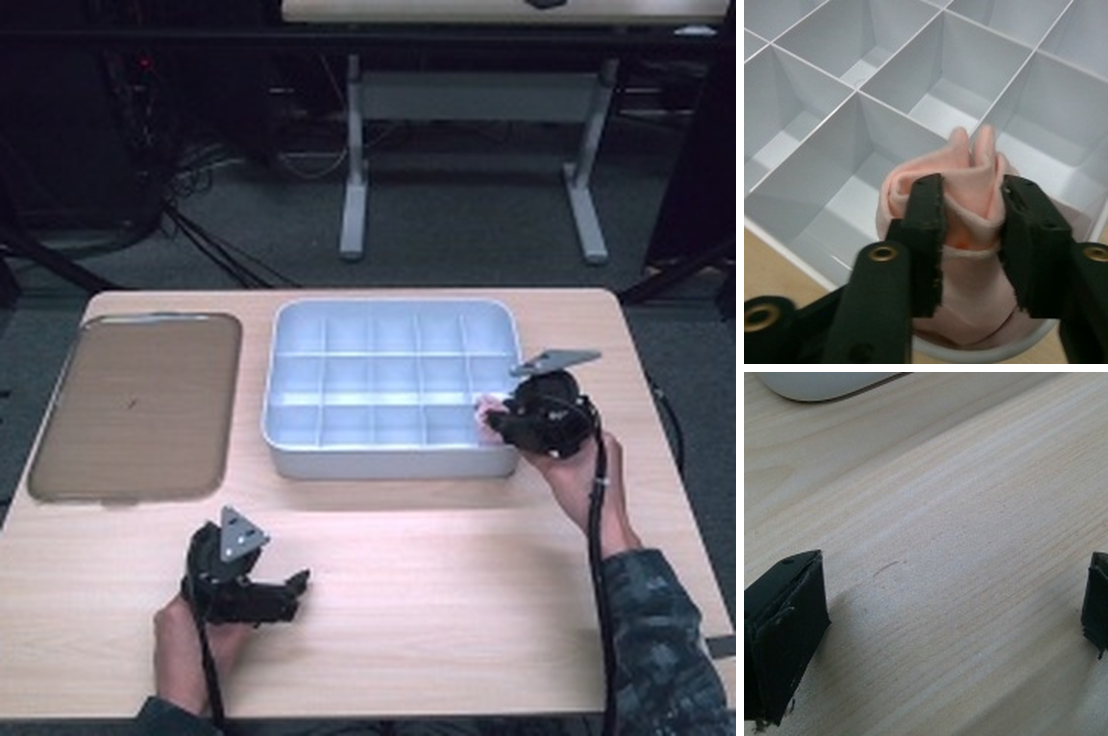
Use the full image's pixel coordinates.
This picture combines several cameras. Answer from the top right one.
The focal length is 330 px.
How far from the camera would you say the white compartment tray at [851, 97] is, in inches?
6.6 in.

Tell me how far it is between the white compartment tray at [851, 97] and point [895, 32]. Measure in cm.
10.0 cm.

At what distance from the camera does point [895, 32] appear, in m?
0.240 m.

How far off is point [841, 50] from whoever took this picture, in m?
0.233 m.

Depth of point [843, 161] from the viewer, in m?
0.191 m.

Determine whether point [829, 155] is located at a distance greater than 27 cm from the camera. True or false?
False.

